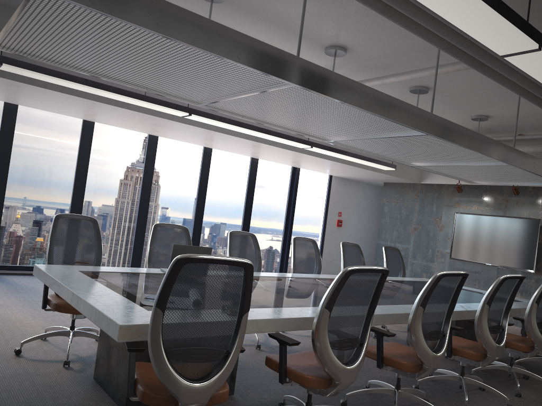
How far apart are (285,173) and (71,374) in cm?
742

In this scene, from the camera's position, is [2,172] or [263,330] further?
[2,172]

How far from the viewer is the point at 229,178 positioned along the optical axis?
31.3 ft

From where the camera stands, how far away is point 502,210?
8.85 m

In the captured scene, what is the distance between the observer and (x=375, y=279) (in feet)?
9.62

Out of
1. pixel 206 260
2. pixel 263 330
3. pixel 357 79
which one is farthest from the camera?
pixel 357 79

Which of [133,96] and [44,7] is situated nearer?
[44,7]

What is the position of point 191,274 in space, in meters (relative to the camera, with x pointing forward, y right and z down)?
(2.22, -0.38, 0.34)

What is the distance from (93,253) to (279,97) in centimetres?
225

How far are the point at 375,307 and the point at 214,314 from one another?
1.12 metres

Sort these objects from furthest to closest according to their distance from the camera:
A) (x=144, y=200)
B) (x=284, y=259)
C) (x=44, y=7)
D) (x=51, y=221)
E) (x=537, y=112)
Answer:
(x=284, y=259) > (x=144, y=200) > (x=51, y=221) > (x=537, y=112) > (x=44, y=7)

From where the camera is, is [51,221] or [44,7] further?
[51,221]

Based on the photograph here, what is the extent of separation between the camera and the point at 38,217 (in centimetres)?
739

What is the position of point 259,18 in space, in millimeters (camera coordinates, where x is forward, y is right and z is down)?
(4747, -115, -1866)

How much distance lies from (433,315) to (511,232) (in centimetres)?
596

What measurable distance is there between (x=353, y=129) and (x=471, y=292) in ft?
9.75

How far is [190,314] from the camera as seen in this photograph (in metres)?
2.30

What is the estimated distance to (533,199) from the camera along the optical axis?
844 centimetres

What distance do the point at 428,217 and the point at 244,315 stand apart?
8472 mm

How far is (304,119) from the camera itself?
437 cm

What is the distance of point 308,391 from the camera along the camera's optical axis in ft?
9.92

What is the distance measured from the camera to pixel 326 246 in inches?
443

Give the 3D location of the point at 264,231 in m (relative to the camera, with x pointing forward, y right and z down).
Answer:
(10.18, -0.14, 0.63)
